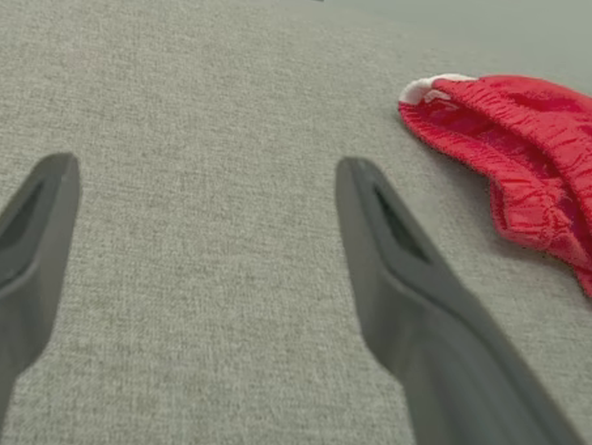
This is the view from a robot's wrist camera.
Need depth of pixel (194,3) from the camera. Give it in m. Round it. roughly 0.35 m
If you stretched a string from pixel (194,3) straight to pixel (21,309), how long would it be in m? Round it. roughly 0.31 m
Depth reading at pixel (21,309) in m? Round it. roughly 0.08 m
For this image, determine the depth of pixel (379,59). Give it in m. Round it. roughly 0.37 m
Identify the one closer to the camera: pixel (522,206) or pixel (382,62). pixel (522,206)
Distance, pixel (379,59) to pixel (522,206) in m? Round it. roughly 0.15 m
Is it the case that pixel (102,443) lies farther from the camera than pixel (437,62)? no
